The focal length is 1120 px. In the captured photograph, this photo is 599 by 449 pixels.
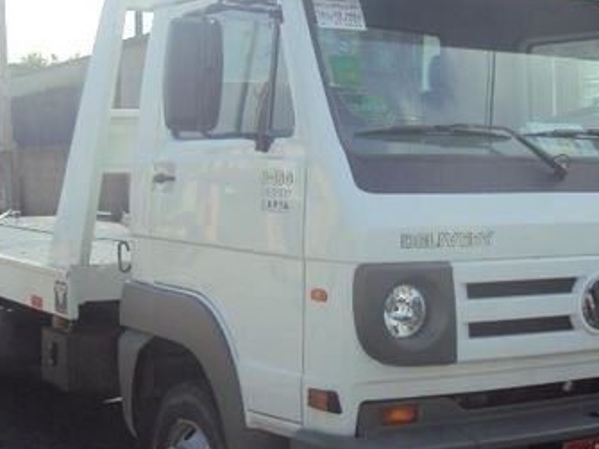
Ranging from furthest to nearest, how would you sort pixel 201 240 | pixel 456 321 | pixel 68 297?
pixel 68 297 > pixel 201 240 > pixel 456 321

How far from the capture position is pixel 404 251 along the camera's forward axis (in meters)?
3.67

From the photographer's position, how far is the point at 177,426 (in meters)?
4.68

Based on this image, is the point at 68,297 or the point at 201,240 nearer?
the point at 201,240

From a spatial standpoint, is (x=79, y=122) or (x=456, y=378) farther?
(x=79, y=122)

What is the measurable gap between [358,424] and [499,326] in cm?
60

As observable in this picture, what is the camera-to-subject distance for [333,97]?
3953mm

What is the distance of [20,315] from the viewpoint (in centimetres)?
630

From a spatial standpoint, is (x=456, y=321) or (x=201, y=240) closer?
(x=456, y=321)

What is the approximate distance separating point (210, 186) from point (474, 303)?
124 cm

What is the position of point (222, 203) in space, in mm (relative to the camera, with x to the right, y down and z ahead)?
(-302, -84, 4379)

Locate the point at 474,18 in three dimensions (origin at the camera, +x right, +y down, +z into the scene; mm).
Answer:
(679, -797, 4384)

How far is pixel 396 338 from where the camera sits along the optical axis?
12.0ft

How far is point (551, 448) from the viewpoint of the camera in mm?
3930

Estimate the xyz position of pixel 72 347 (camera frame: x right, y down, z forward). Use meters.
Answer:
(-1.12, 0.61, 5.43)

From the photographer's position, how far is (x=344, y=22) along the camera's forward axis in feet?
13.4

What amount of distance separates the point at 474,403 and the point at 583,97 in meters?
1.42

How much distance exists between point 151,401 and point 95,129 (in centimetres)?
143

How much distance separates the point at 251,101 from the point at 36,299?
2.01 meters

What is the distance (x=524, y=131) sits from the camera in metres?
4.28

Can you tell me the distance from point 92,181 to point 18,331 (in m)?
1.21

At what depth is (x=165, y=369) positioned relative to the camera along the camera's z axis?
4.90 m

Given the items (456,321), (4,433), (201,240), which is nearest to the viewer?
(456,321)
